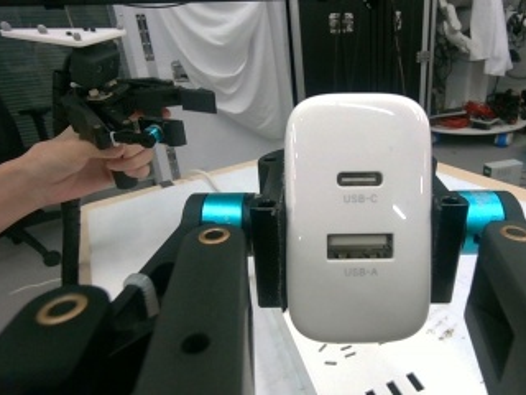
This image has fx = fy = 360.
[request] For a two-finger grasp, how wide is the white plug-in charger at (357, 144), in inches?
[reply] About 1.4 in.
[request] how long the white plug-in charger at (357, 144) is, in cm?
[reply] Looks like 6.2 cm.
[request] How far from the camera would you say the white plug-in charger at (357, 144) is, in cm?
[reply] Depth: 8.8 cm.
